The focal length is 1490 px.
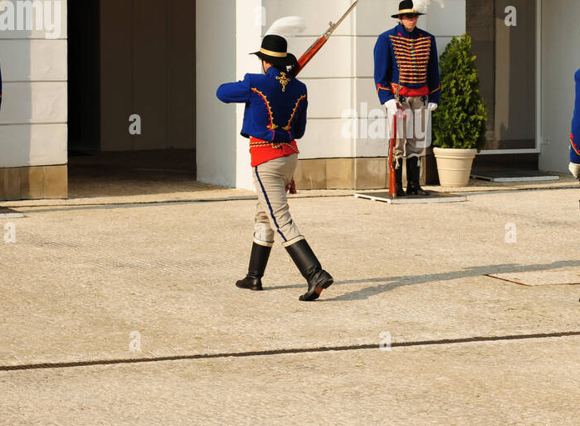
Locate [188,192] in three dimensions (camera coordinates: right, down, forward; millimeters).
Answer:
(-1064, -211, 15705)

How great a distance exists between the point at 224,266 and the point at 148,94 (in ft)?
34.8

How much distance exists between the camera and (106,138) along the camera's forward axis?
68.7ft

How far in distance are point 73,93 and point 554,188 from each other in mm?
8219

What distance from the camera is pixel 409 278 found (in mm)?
10153

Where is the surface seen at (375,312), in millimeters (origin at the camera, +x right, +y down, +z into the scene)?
(512, 598, 8971)

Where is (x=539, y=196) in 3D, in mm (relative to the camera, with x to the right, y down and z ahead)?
(2568, -170, 15220)

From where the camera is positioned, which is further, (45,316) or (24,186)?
(24,186)

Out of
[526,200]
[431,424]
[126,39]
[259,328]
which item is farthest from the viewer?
[126,39]

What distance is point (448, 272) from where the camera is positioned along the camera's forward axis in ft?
34.2

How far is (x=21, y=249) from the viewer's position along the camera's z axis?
38.3ft

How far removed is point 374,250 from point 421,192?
3.57 m

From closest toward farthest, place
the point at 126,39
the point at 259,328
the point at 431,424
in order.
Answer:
the point at 431,424, the point at 259,328, the point at 126,39

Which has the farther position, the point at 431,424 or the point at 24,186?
the point at 24,186

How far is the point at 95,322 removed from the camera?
8733 mm

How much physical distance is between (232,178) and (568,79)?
166 inches

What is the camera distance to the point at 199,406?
6.75 m

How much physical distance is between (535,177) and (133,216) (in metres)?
5.25

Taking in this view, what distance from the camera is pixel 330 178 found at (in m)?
15.8

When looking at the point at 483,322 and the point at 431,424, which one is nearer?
the point at 431,424

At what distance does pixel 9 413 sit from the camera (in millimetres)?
6688

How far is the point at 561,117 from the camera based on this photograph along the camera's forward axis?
17.4m

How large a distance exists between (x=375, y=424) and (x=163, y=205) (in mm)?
8484
